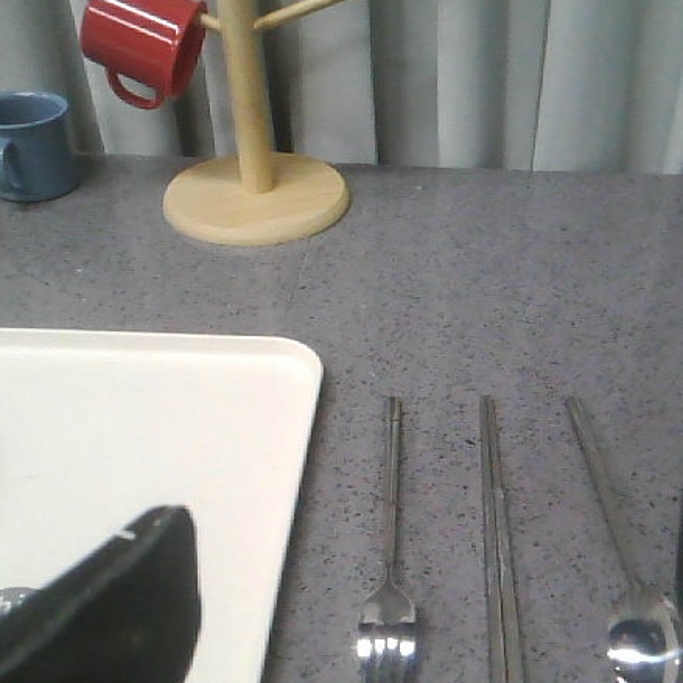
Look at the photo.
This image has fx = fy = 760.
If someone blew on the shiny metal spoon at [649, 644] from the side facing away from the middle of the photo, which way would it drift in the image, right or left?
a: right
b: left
b

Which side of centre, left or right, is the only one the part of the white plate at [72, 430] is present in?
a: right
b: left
b

